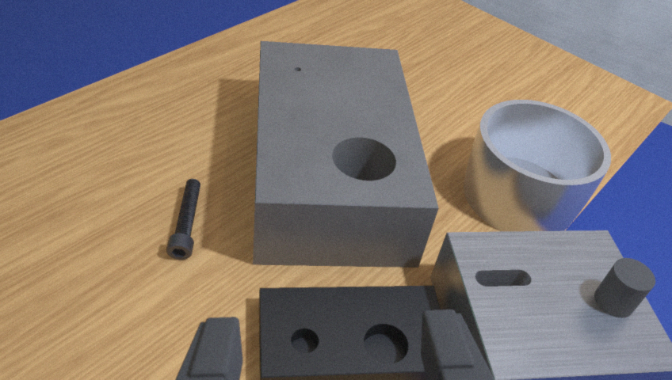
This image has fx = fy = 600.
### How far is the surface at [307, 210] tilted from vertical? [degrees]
0 deg

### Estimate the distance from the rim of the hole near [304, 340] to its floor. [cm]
1.0 cm

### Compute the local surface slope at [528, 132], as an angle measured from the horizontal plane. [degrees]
87 deg

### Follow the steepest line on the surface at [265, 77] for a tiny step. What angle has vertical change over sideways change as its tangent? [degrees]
0 deg

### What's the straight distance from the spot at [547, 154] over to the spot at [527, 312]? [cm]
17.7 cm

